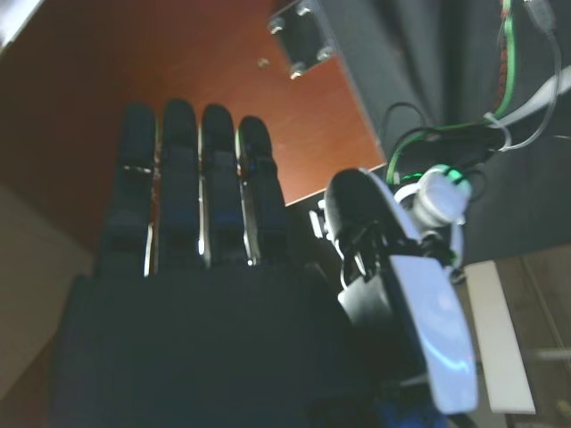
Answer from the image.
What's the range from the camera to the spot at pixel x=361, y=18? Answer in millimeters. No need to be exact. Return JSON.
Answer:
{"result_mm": 513}
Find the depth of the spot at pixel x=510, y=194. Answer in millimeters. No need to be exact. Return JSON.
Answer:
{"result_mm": 724}
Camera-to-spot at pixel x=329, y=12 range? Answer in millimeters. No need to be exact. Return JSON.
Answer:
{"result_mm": 517}
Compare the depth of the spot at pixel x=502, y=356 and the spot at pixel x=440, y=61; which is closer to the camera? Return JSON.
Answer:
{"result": "spot at pixel x=440, y=61"}
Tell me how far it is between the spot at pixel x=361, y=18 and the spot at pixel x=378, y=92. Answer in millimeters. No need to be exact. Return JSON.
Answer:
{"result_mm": 147}
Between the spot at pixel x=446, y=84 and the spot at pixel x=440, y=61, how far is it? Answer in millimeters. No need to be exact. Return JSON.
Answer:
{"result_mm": 53}
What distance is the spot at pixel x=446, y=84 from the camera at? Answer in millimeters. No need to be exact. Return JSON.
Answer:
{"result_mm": 571}
